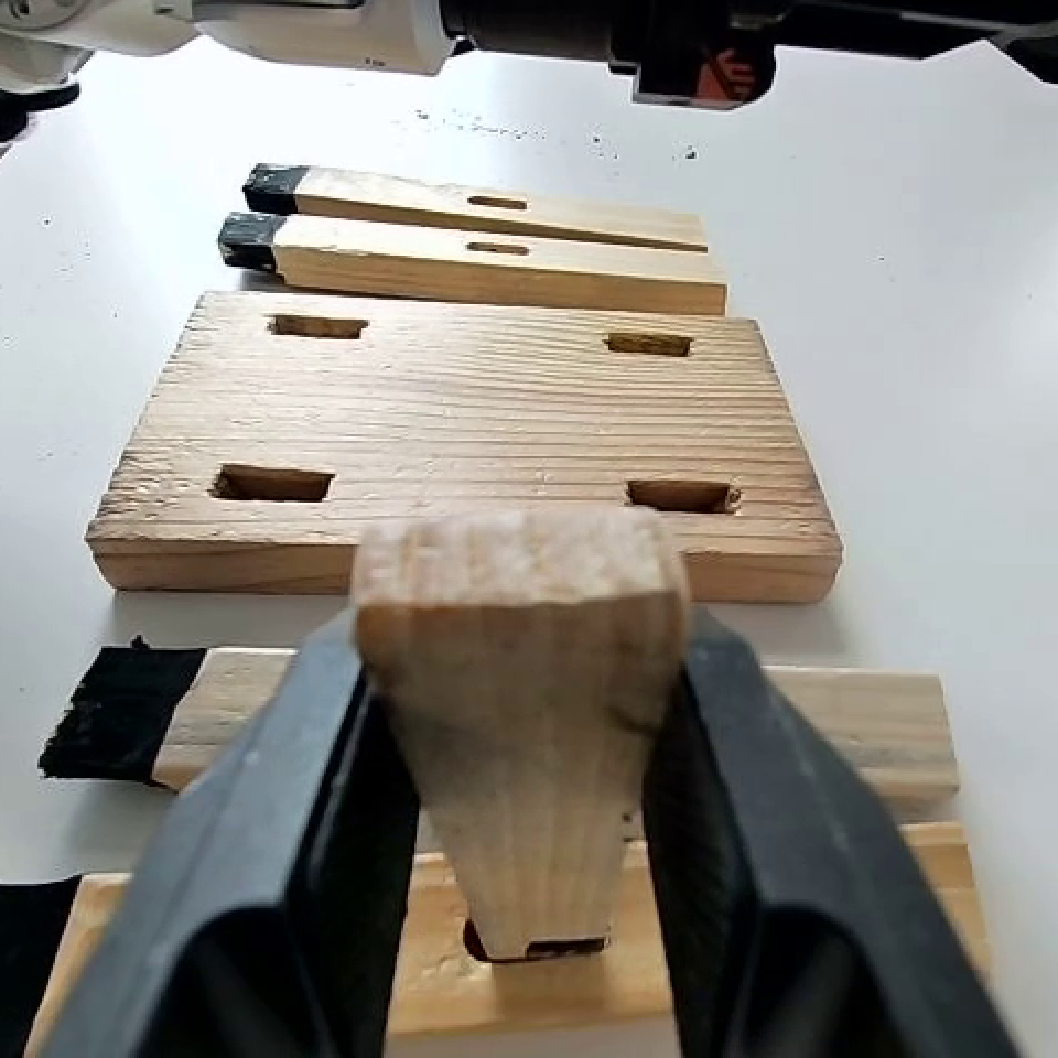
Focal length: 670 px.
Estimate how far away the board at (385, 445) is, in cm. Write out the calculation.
Actual size ≈ 23.4 cm
Endpoints: (133, 438), (808, 458)
Size in the image = √((808 - 133)² + (458 - 438)²) = 675 px
Distance = focal length · actual size / size in the image = 670 · 23.4 / 675 = 23.2 cm
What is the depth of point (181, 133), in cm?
41.6
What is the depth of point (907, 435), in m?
0.293
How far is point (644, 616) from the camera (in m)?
0.066
